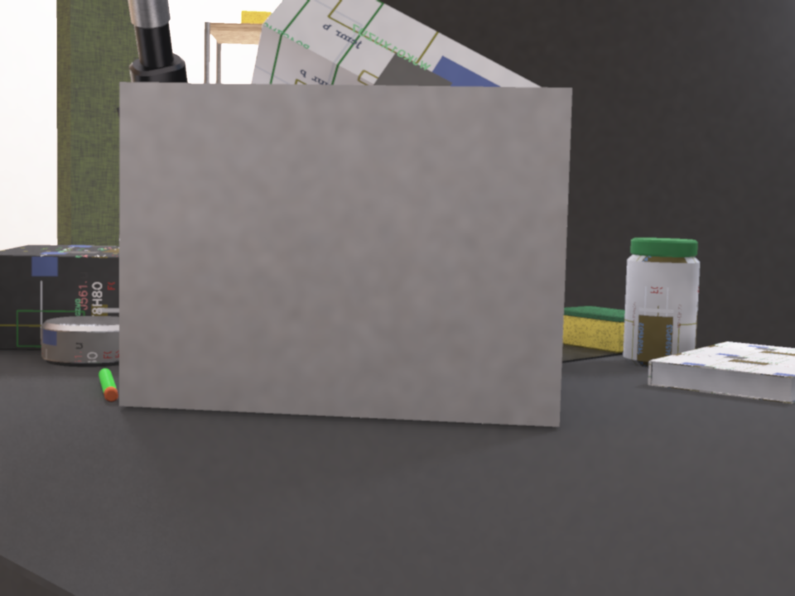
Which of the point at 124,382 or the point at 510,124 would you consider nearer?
the point at 510,124

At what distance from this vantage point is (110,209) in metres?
2.341

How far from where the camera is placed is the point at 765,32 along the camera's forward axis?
1.358 metres

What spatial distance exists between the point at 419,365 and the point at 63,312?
0.426 metres

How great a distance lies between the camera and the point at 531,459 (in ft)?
2.132

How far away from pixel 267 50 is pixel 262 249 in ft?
0.458

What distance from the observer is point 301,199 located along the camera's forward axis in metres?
0.740

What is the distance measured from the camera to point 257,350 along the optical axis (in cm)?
75.2

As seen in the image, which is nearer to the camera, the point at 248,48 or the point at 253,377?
the point at 253,377

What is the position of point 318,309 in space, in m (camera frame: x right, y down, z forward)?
(-0.053, 0.007, 0.745)

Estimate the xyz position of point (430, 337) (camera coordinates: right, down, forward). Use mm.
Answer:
(22, 26, 738)

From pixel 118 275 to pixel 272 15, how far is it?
35.8 cm

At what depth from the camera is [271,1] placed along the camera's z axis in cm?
383.8

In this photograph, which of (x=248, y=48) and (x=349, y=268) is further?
(x=248, y=48)

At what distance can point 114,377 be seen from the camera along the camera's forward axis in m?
0.898

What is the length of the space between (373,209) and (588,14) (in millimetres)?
915

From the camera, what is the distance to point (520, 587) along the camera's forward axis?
0.435 m

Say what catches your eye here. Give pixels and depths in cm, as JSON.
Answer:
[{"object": "pen", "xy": [108, 385], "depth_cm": 80.6}, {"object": "can", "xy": [81, 341], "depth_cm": 93.8}]
